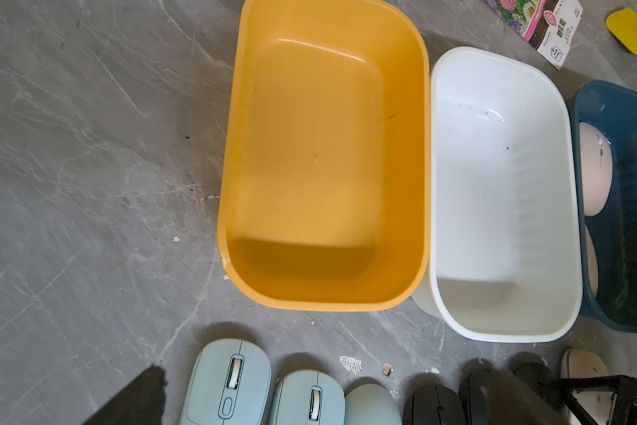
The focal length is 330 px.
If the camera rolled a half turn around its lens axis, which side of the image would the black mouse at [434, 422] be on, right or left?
Left
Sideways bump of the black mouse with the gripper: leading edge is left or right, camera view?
Right
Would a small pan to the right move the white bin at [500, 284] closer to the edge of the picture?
No
